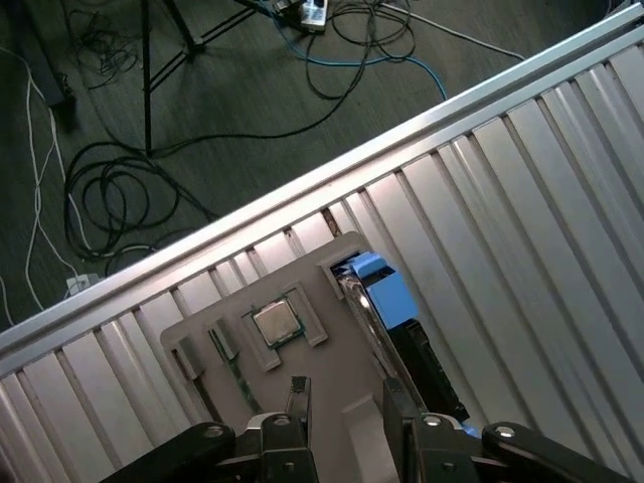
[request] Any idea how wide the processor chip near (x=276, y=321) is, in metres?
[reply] Looks like 0.034 metres.
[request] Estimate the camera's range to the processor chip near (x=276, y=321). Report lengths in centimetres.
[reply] Approximately 35.1 centimetres.
